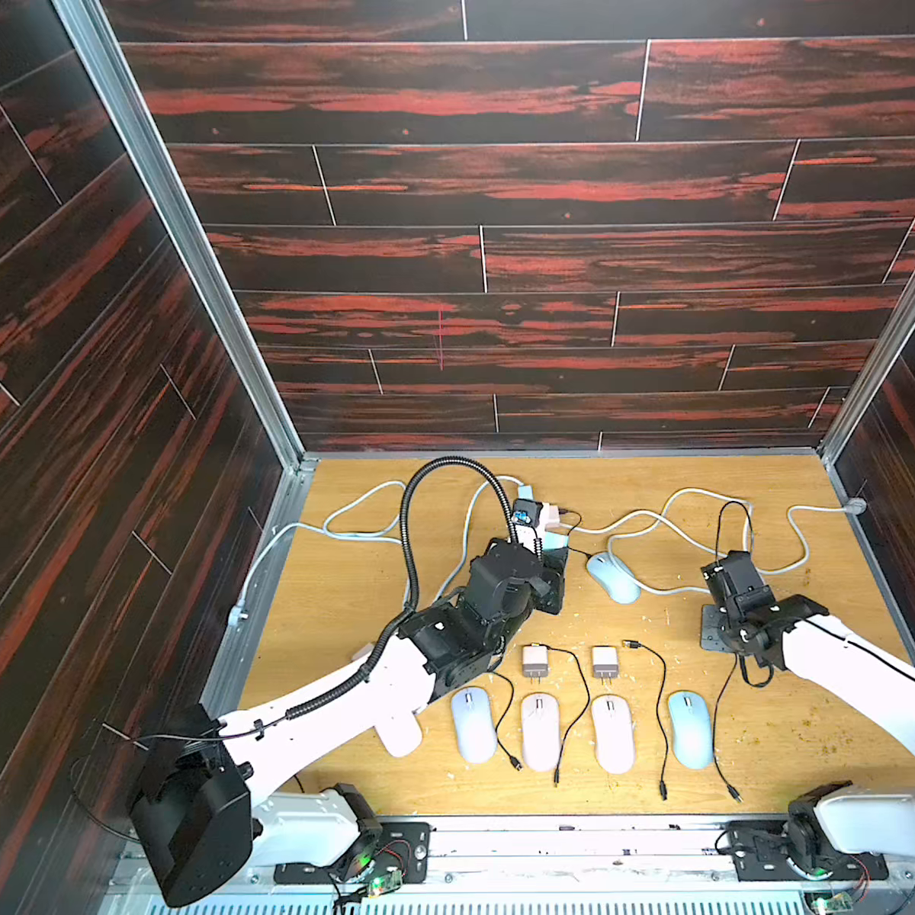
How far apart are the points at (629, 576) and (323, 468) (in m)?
0.700
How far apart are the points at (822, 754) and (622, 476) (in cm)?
61.3
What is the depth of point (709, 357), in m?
1.056
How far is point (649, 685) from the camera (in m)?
0.906
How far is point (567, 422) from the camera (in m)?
1.192
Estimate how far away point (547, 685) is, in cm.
90.4
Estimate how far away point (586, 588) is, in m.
1.018
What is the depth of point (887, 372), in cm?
106.8
